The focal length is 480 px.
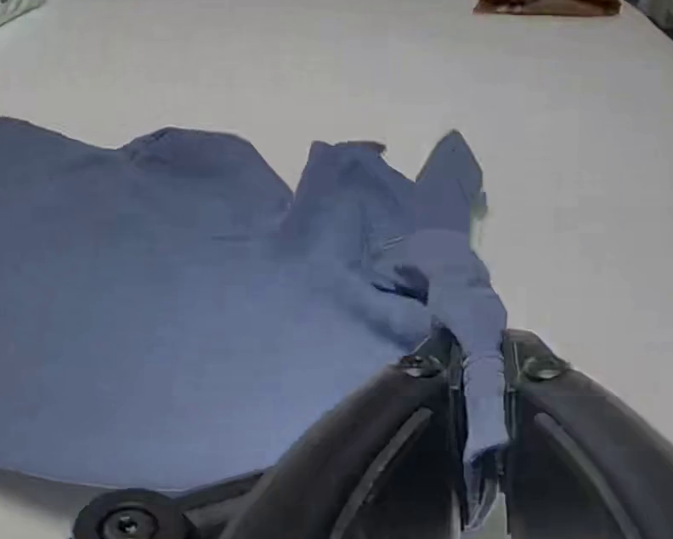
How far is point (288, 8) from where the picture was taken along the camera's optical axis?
2.580ft

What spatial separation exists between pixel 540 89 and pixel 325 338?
1.380ft

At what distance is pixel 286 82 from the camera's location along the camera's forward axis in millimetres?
552

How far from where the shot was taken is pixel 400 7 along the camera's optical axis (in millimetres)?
752

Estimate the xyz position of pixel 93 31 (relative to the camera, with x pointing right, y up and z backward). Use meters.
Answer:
(-0.491, 0.392, -0.791)

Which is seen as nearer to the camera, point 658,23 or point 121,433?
point 121,433

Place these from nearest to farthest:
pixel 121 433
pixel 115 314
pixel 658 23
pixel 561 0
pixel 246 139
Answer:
pixel 121 433 < pixel 115 314 < pixel 246 139 < pixel 561 0 < pixel 658 23

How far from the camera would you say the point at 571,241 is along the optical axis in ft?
1.053

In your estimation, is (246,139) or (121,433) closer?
(121,433)

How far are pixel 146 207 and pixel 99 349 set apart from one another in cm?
14.4

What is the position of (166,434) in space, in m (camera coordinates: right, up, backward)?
(-0.085, -0.081, -0.227)

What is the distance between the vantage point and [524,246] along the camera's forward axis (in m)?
0.325

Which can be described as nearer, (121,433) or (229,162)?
(121,433)

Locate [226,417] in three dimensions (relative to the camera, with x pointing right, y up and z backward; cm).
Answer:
(-5.4, -7.1, -22.9)

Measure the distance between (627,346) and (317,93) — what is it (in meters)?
0.416

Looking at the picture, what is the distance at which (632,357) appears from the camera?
24.8cm

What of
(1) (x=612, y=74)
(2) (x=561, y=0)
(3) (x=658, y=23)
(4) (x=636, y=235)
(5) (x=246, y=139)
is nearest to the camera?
(4) (x=636, y=235)

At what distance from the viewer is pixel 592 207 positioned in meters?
0.345

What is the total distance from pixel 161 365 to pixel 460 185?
0.246 m

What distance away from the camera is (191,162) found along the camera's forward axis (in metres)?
0.401

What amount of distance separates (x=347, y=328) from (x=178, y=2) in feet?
3.001

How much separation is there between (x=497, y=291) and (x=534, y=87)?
0.326 meters

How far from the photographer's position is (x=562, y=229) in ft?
1.084
